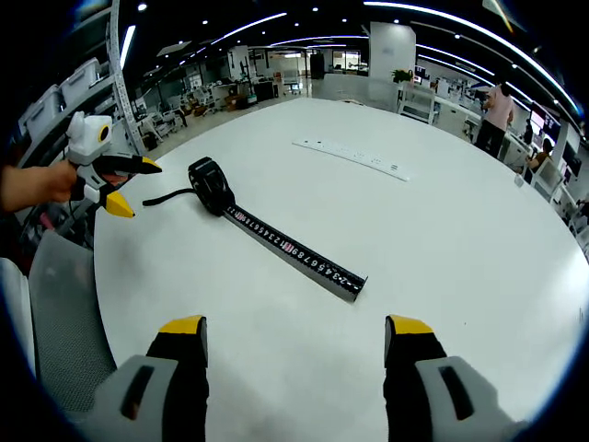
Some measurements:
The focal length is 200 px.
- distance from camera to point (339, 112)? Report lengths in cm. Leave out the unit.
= 65.0
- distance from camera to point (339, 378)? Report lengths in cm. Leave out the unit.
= 14.1
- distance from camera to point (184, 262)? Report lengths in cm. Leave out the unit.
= 23.6
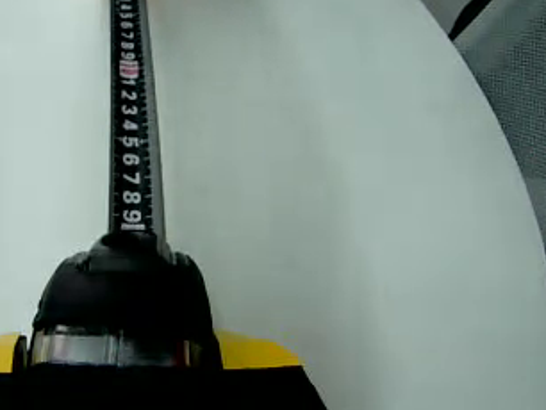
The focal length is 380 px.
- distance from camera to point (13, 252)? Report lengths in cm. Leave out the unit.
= 14.1
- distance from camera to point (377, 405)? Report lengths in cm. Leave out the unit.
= 16.6
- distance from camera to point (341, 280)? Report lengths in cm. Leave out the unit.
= 18.7
